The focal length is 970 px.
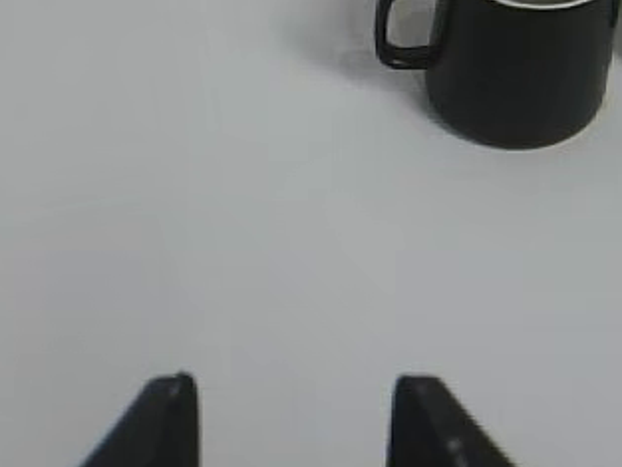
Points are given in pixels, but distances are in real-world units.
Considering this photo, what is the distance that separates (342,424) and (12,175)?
213 mm

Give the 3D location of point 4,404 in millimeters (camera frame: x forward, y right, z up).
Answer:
(399, -125, -70)

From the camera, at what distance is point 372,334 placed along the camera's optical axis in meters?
0.419

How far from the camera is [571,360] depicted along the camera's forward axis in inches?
16.15

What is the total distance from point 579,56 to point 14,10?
327mm

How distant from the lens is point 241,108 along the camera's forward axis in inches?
20.23

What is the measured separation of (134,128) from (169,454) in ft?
1.385

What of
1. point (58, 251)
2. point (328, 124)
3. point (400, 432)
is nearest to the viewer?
point (400, 432)

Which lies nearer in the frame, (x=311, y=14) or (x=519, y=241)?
(x=519, y=241)

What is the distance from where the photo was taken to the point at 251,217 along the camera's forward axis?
463 millimetres

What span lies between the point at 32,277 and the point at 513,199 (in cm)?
22.7

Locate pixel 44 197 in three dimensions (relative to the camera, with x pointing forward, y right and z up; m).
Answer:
(0.473, -0.130, 0.017)

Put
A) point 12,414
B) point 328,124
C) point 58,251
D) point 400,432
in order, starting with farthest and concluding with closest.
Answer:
1. point 328,124
2. point 58,251
3. point 12,414
4. point 400,432

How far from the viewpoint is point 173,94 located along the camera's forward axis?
522 mm

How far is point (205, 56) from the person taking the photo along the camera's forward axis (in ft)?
1.780

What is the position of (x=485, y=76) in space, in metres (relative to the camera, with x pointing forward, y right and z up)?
(0.455, 0.081, 0.073)

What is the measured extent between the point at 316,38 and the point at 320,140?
8.3 cm

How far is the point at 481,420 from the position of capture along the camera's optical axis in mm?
393

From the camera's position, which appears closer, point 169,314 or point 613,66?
point 169,314

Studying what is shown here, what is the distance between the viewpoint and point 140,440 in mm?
99

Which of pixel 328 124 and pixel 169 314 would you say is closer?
pixel 169 314

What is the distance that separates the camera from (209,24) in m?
0.561

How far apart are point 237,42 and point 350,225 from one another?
0.151 metres
